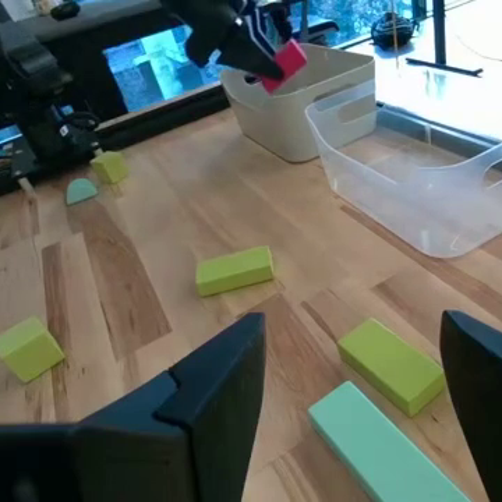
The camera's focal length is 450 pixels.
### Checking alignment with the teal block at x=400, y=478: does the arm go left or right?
My answer: right.

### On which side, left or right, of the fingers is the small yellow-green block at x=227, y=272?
The answer is left.

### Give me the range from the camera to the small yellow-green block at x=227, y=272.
It's 358 mm away.

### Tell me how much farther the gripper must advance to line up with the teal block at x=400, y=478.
Looks like 60 mm.

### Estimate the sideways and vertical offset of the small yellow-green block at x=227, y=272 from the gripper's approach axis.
Move 80 mm to the left and 86 mm down.

